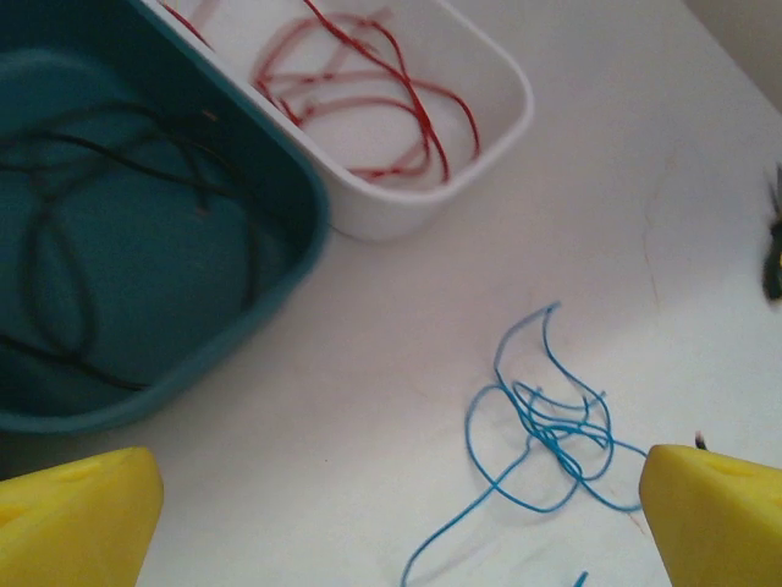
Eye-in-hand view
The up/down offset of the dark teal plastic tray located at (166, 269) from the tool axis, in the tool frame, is 27 mm down.
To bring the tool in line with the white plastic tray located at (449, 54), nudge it right.
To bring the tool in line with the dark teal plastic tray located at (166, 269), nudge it left.
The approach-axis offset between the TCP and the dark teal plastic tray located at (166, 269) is 164 mm.
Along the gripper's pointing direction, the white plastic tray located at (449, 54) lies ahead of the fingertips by 303 mm.
